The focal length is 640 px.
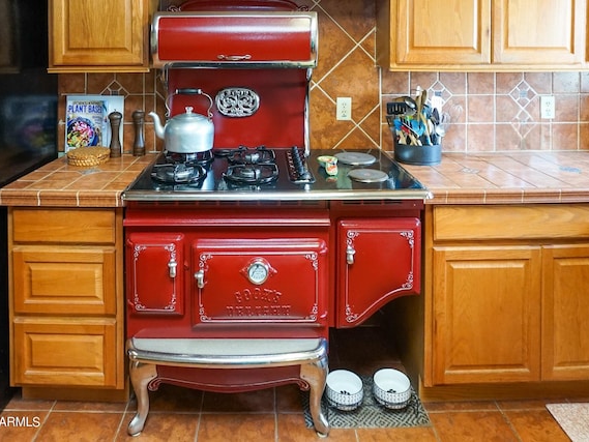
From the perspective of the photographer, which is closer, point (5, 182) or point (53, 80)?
point (5, 182)

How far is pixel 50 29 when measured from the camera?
2.36 meters

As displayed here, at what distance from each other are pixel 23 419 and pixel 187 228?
2.87ft

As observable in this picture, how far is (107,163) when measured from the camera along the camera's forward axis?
8.19 feet

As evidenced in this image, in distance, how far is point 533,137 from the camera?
2775 mm

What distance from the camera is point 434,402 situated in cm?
228

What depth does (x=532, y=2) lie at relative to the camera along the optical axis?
2385 millimetres

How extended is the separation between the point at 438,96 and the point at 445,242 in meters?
0.71

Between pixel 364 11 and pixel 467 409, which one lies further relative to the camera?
pixel 364 11

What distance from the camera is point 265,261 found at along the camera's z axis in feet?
6.56

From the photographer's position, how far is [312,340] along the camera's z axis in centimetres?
206

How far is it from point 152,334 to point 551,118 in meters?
1.91

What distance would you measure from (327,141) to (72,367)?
1.36 metres

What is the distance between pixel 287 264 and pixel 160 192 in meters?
0.45

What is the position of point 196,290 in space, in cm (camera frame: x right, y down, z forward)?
(-31, 22, 201)

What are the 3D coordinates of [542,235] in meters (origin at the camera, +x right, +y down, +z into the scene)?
(0.82, 0.05, 2.10)

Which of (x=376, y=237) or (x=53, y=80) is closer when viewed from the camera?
(x=376, y=237)

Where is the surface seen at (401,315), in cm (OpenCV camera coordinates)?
(43, 38, 255)

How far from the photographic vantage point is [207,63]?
2.35 metres

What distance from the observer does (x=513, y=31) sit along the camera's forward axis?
94.3 inches

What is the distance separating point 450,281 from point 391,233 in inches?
10.7
